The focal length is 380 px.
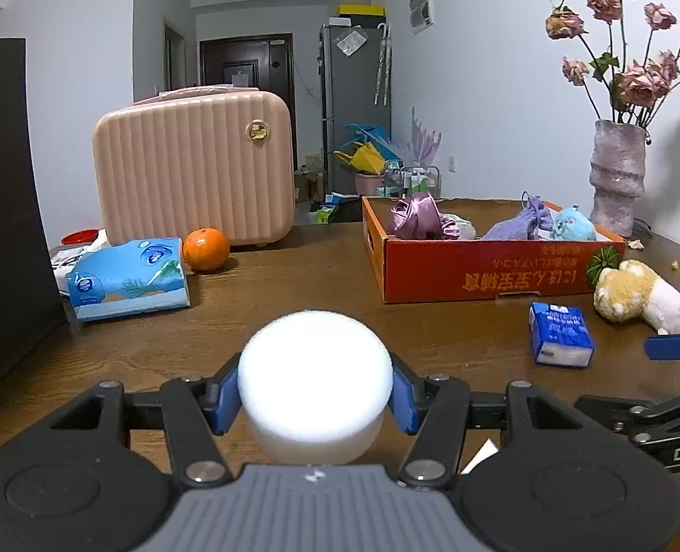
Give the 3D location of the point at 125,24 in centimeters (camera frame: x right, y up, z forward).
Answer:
(-151.4, 182.1, 193.0)

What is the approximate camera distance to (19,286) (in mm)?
275

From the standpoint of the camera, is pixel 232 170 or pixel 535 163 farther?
pixel 535 163

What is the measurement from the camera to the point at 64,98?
2.03m

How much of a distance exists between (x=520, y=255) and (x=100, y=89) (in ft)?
9.51

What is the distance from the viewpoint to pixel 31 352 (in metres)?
0.29

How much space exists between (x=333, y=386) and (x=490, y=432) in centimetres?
16.3

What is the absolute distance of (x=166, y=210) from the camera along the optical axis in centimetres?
51.0

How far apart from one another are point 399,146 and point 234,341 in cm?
278.8

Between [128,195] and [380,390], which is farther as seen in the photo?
[128,195]

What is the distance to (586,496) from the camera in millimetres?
46

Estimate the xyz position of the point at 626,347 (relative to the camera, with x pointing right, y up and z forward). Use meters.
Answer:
(0.292, -0.073, 0.294)

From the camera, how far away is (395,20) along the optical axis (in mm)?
2488

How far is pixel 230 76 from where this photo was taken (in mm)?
4150

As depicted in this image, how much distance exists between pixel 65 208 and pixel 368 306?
9.843 ft

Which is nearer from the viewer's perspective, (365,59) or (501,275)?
(501,275)

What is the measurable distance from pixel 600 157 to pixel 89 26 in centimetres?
311.4

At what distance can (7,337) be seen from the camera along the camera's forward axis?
25.4 cm

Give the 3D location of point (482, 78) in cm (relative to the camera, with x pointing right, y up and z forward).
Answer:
(67.8, 90.9, 149.0)

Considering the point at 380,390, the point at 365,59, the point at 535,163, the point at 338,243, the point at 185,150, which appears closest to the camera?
the point at 380,390

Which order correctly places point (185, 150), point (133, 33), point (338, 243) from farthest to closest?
point (133, 33) → point (338, 243) → point (185, 150)

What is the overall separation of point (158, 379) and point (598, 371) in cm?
38.0

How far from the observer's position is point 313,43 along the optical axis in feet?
13.57
